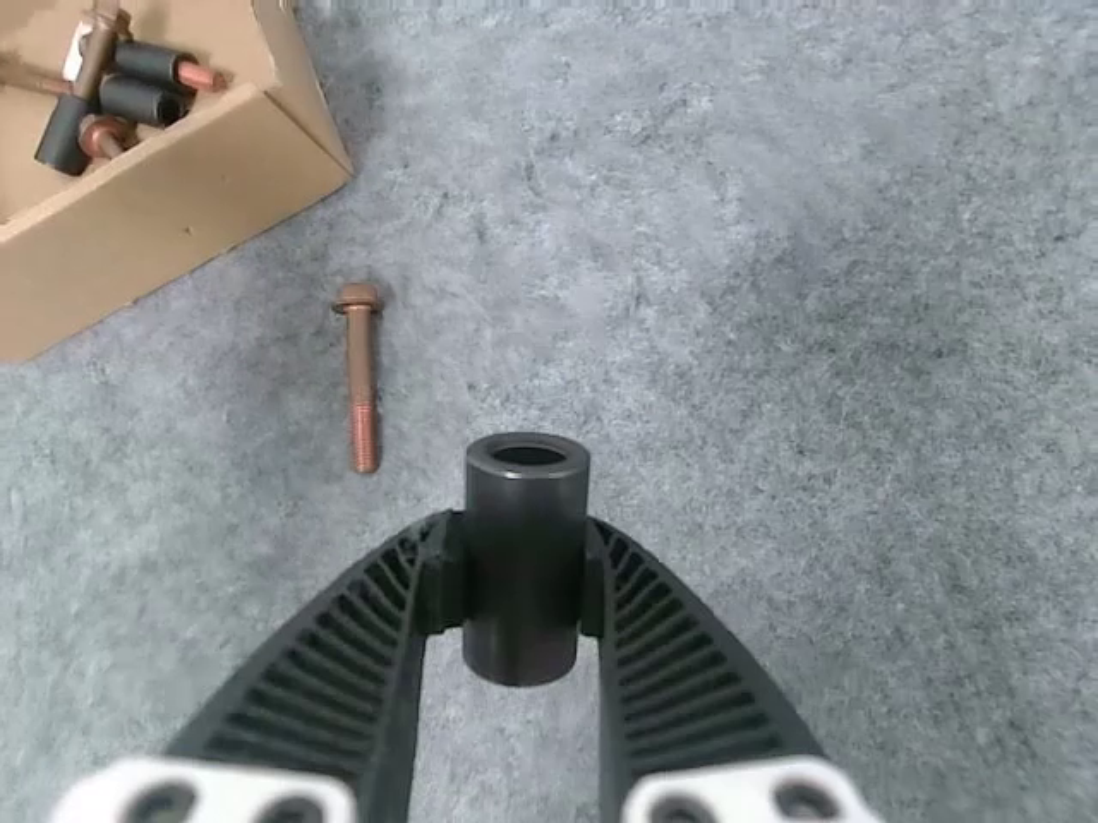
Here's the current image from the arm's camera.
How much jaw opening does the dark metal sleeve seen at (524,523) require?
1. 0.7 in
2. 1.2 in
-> 1. 0.7 in
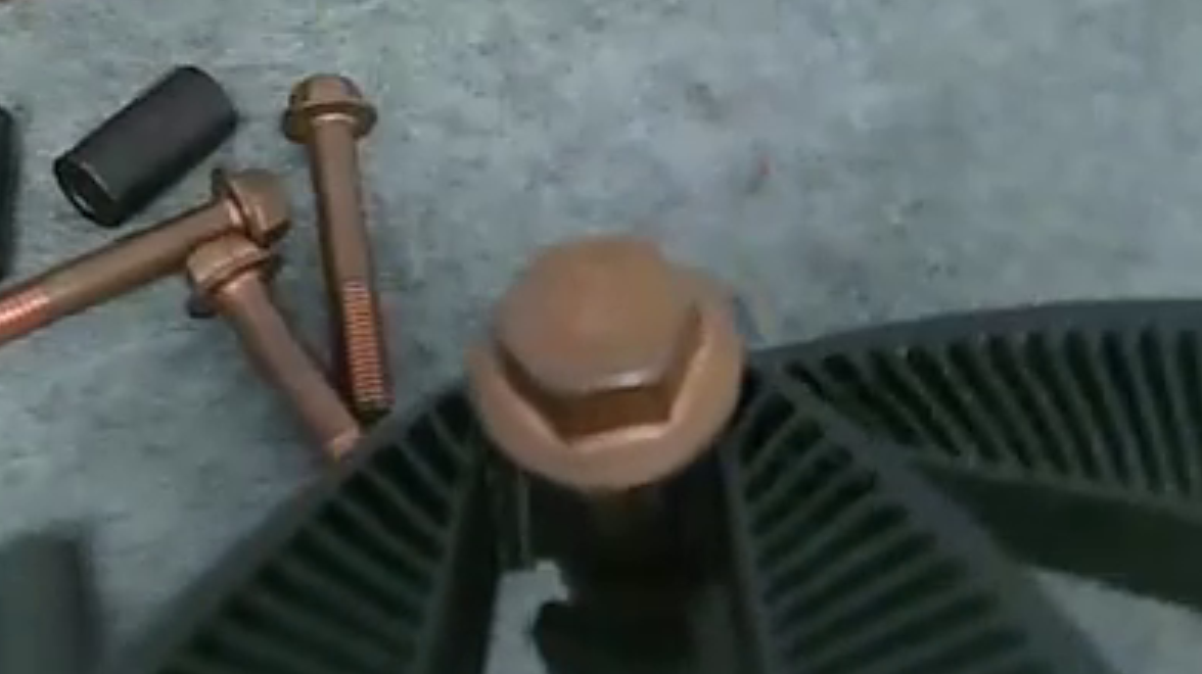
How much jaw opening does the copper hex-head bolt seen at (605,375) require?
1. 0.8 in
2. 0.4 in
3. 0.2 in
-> 1. 0.8 in
